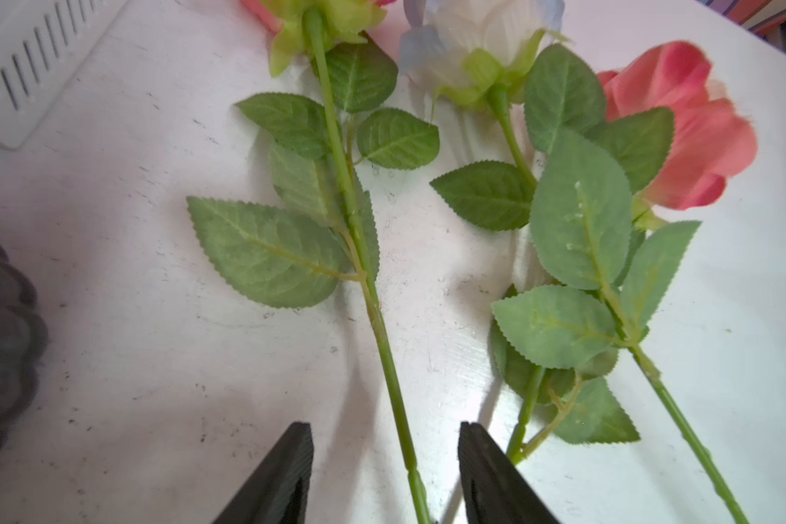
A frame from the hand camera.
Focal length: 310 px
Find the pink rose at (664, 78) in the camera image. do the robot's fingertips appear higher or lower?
In the camera image, the robot's fingertips appear lower than the pink rose at (664, 78).

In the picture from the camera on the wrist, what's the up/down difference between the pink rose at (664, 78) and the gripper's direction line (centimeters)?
Aligning the fingers with the pink rose at (664, 78), as seen in the wrist camera, takes a vertical move of 9.8 centimetres up.

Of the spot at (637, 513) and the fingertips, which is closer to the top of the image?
The fingertips are closer to the top edge than the spot at (637, 513).

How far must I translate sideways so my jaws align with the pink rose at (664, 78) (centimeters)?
To be in line with the pink rose at (664, 78), the fingertips should slide 12.9 centimetres right.

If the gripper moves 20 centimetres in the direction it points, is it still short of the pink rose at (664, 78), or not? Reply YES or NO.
NO

